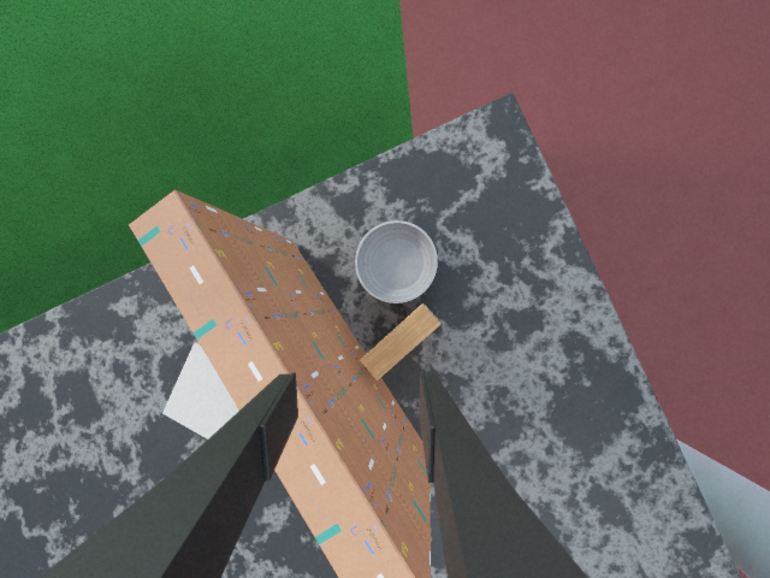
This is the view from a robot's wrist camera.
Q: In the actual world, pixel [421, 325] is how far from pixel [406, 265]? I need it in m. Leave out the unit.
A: 0.08
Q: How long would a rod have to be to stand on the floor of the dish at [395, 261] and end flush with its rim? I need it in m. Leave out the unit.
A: 0.02
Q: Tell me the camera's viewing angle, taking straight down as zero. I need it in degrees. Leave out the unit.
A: 7
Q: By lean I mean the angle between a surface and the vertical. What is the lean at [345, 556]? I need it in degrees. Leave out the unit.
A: 90
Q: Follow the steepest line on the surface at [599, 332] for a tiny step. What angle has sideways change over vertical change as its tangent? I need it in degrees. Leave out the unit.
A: 90
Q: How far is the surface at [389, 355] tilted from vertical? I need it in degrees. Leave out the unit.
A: 90
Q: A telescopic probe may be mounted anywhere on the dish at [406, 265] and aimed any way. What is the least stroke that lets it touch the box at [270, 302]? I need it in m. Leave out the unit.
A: 0.03
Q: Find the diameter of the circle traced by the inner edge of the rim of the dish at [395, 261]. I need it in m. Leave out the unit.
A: 0.07
